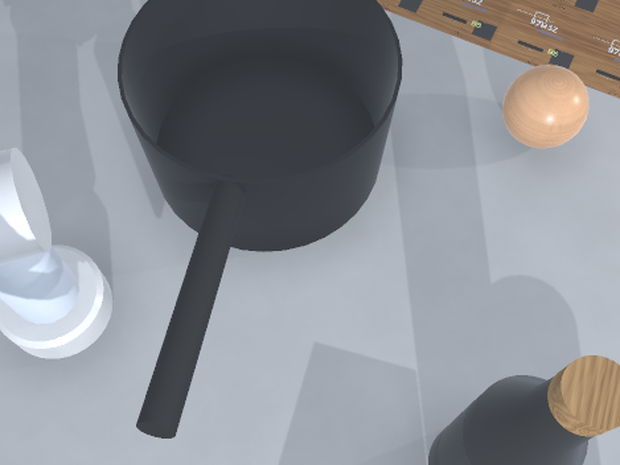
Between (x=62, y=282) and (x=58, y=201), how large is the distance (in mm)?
125

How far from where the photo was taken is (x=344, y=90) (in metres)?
0.62

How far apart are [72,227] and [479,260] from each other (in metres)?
0.33

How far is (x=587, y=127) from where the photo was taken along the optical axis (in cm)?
61.4

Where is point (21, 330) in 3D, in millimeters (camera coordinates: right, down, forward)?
(-205, 70, 493)

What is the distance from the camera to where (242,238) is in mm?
538

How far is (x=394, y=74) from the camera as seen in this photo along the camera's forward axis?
0.51m

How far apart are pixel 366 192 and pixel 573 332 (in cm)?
19.0

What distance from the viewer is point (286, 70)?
632 mm

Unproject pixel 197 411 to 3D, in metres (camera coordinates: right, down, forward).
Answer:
(-0.082, 0.130, 0.504)

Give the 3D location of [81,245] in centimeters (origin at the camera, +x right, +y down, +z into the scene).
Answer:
(-18.4, 1.0, 56.0)

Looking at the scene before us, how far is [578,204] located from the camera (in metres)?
0.58

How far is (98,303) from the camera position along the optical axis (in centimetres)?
50.5

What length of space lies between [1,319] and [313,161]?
0.27 m

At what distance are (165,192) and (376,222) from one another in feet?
0.56

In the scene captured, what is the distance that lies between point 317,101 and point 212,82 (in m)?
0.10

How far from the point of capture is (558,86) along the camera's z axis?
21.66 inches

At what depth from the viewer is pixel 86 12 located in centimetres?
66.4
